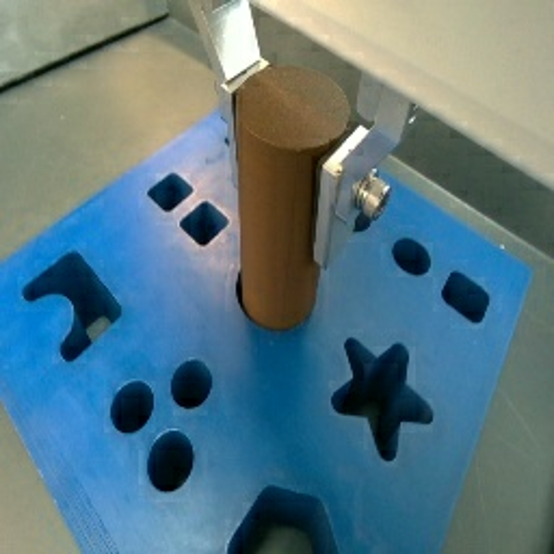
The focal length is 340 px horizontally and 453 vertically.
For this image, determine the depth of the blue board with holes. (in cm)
14.8 centimeters
